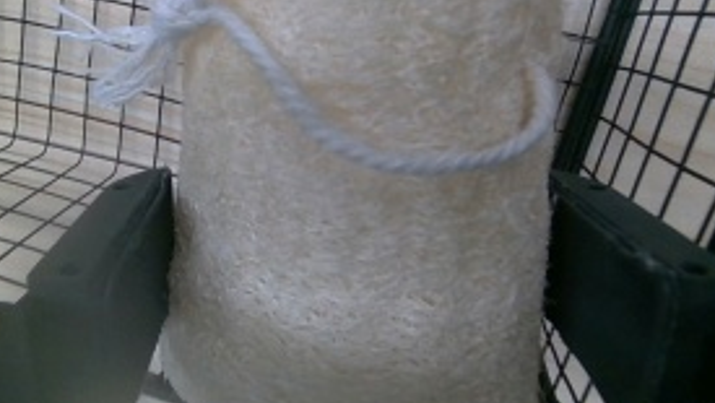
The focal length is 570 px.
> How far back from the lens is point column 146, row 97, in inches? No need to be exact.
7 inches, roughly.
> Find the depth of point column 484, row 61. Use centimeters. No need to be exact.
Approximately 7 centimeters.
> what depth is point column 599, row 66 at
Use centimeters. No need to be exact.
It's 16 centimeters away.
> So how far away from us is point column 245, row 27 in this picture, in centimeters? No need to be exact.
The depth is 7 centimeters.
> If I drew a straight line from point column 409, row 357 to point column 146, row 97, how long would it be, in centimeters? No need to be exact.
14 centimeters or so.
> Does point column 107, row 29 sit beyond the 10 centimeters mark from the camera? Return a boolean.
true
